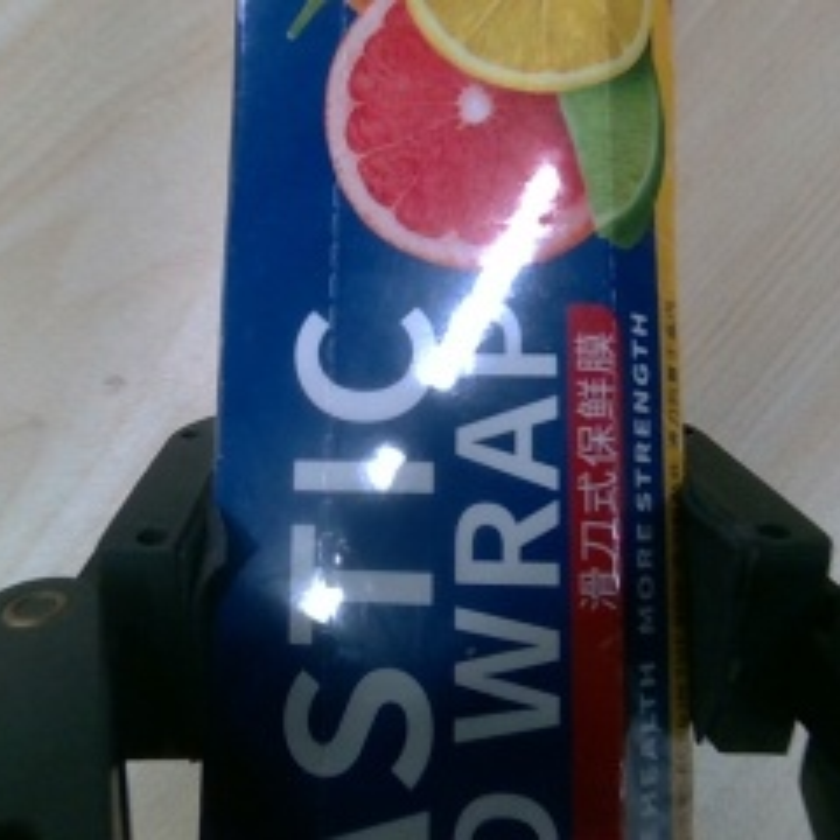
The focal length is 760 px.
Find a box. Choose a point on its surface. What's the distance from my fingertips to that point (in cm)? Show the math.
Where the fingertips would meet: pixel (426, 463), depth ≈ 11.2 cm
Box: pixel (453, 701), depth ≈ 6.6 cm
Ahead = object depth - fingertip depth = 6.6 - 11.2 = -4.6 cm
Right of the fingertips ≈ -0.2 cm
Down from the fingertips ≈ 1.8 cm
Straight-line distance = √(ahead² + right² + down²) = √((-4.6)² + (-0.2)² + 1.8²) = 4.9 cm
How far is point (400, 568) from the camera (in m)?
0.066
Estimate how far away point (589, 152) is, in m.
0.070
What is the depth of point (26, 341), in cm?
13.0
